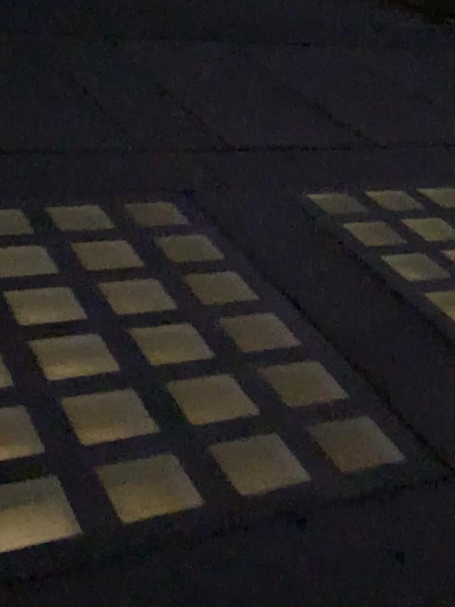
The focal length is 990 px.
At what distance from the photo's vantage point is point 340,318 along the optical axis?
3.00m

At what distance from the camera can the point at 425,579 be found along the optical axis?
6.67 ft

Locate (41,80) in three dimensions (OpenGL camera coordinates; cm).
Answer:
(-85, 103, -460)

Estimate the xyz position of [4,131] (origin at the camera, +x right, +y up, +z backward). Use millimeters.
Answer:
(-888, 688, -4005)

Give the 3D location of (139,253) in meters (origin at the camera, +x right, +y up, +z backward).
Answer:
(-0.28, 0.16, -3.21)

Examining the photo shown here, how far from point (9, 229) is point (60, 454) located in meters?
1.19

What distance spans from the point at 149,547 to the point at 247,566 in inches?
7.9

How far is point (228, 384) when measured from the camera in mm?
2608

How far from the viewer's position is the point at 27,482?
2175 millimetres

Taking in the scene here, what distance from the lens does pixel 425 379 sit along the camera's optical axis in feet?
9.00

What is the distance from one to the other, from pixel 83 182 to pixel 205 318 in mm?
1018

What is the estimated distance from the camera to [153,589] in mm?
1925

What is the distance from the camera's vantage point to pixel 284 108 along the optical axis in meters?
4.84

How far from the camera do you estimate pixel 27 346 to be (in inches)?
104

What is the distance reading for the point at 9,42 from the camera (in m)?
5.00
